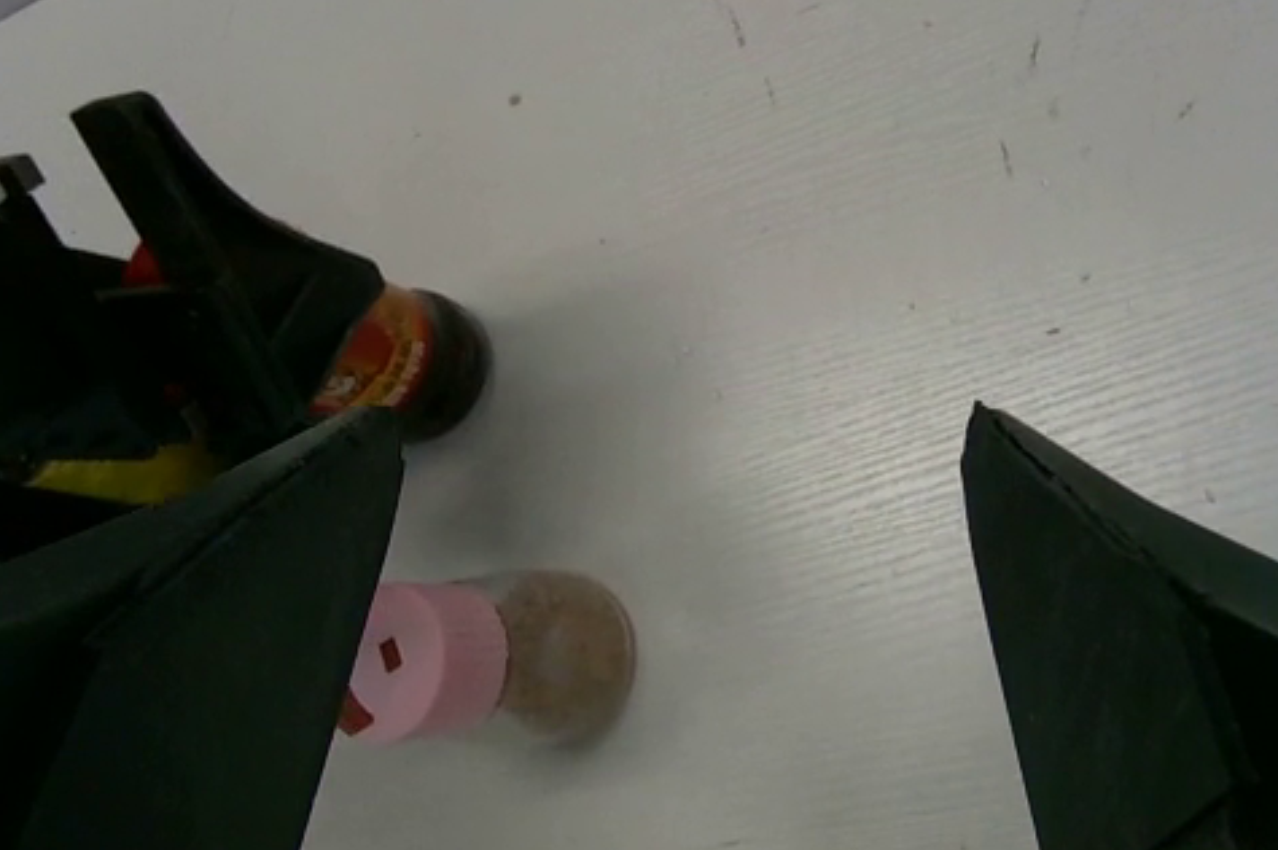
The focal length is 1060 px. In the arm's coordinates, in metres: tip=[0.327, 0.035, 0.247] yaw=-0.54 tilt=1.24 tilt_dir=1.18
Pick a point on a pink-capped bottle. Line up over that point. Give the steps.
Pink-capped bottle: pixel (485, 657)
Spot straight below the gripper: (983, 569)
Error right in the picture ~ -0.136 m
Error up in the picture ~ -0.029 m
Picture right, in the arm's axes = (cos(yaw), sin(yaw)) = (cos(-0.54), sin(-0.54)) = (0.858, -0.514)
Picture up, in the arm's axes = (-sin(yaw), cos(yaw)) = (0.514, 0.858)
Move = error right * picture right + error up * picture up = -0.136 * (0.858, -0.514) + (-0.029) * (0.514, 0.858) = (-0.132, 0.045) m
New position = tip + move = (0.327, 0.035) + (-0.132, 0.045) = (0.195, 0.080) m
Length of the move = sqrt((-0.132)**2 + 0.045**2) = 0.139 m
Lined up already (within 0.02 m)? 0.139 >= 0.02, so no
